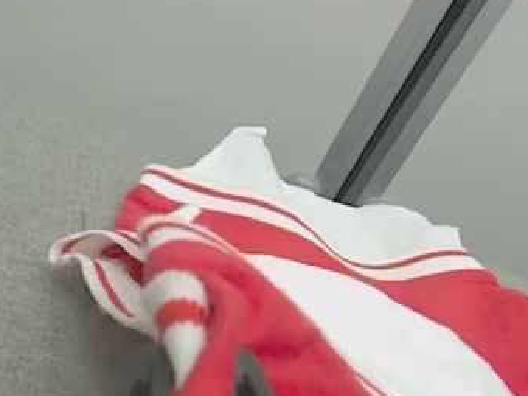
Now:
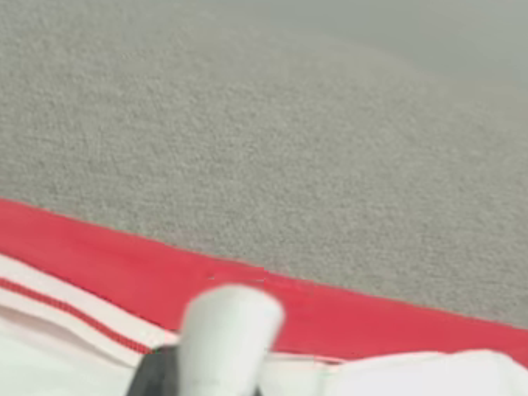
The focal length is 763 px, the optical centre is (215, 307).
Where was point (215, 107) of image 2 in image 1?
hidden
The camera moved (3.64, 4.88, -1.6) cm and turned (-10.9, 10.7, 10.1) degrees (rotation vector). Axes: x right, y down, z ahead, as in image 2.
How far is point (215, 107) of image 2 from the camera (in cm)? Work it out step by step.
In image 1: hidden, so can't triangulate
Depth by eye ≈ 31.3 cm
